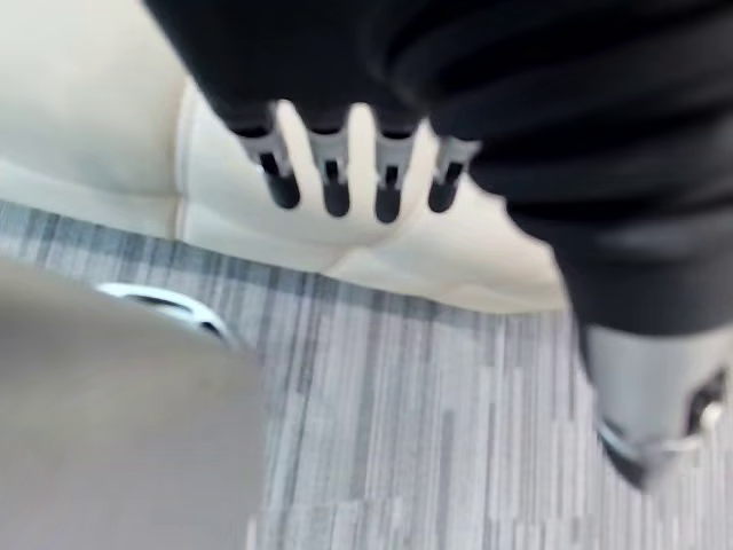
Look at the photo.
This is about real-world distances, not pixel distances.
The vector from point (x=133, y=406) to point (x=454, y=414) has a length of 63.6 centimetres.
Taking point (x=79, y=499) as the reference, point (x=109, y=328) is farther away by 3.3 centimetres.
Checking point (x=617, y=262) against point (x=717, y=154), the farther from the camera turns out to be point (x=617, y=262).
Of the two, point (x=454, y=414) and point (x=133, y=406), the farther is point (x=454, y=414).
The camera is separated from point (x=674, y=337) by 9.6 centimetres.
